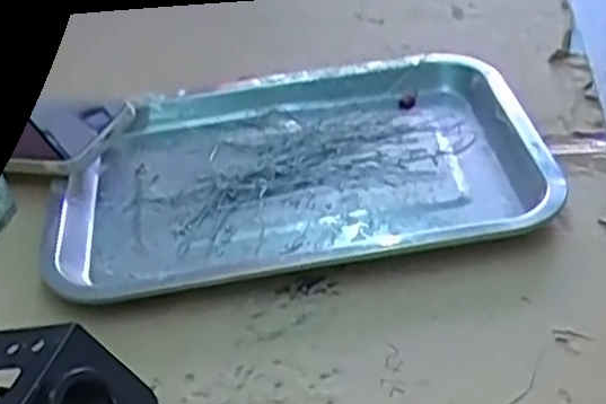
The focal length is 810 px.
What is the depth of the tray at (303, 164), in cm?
53.1
